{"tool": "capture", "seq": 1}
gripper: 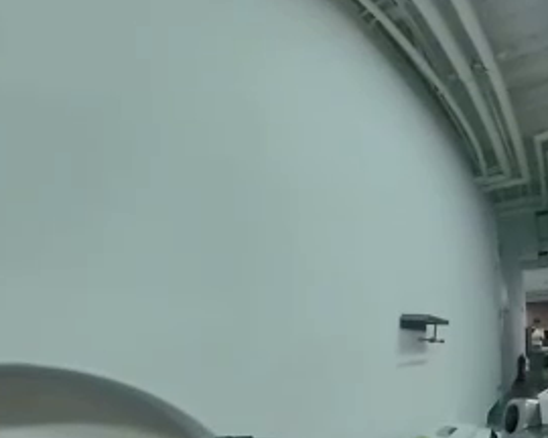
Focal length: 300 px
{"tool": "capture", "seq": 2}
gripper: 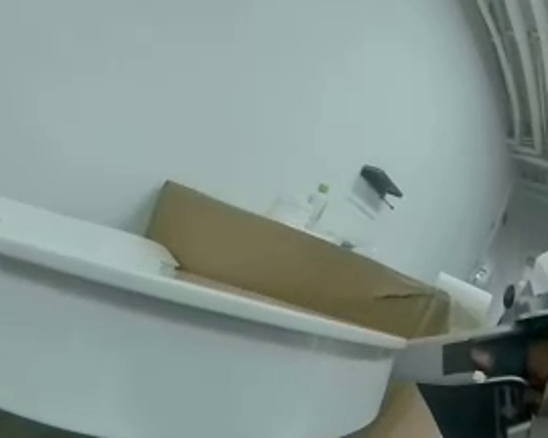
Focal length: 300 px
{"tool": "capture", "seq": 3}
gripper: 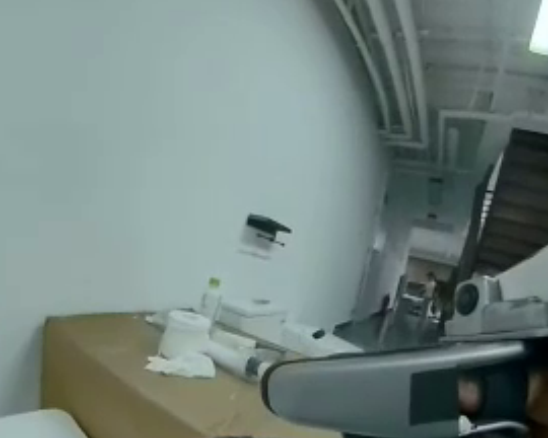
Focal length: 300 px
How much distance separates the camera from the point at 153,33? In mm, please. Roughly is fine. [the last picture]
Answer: ~851 millimeters
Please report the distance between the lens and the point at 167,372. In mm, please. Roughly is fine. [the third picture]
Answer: ~526 millimeters
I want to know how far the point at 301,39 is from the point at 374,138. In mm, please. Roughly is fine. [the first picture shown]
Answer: ~445 millimeters
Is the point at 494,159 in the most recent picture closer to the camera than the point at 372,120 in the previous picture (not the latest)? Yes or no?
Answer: No
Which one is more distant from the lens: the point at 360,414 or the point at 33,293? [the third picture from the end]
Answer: The point at 360,414
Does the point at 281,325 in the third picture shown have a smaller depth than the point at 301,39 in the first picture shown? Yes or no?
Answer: No
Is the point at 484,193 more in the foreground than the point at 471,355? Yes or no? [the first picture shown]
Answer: No
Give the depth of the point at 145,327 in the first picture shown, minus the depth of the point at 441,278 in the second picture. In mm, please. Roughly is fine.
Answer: -130 millimeters
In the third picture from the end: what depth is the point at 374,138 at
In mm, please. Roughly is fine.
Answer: ~1193 millimeters
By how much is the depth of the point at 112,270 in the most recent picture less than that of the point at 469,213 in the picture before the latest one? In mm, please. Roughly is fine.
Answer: 1809 millimeters
